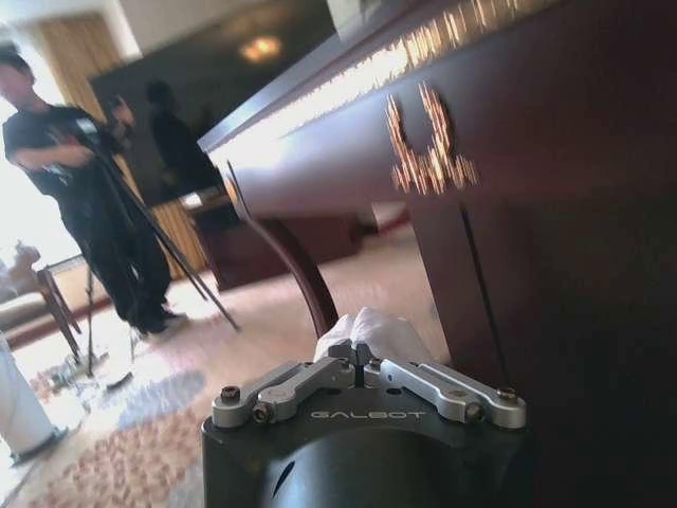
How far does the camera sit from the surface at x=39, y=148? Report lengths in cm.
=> approximately 183 centimeters
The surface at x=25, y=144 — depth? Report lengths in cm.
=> approximately 181 centimeters
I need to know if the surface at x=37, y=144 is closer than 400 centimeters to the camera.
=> yep
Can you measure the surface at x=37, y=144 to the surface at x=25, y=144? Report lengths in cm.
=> approximately 4 centimeters
